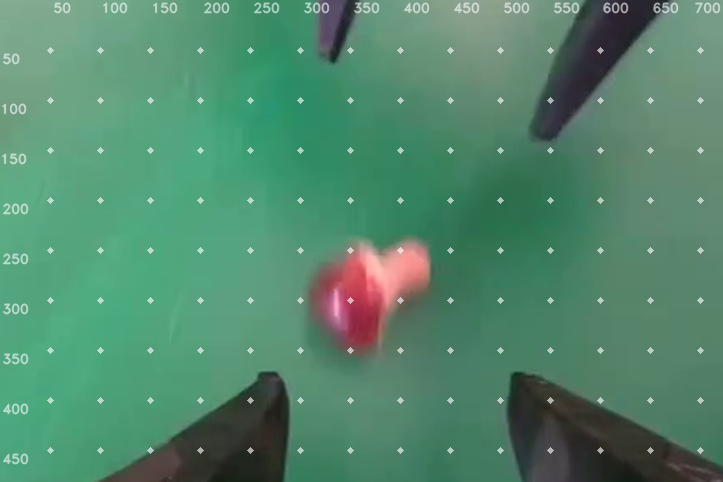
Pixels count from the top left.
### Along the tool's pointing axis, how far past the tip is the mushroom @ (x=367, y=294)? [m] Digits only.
0.040

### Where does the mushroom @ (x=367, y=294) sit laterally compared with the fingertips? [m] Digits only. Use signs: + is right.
-0.006

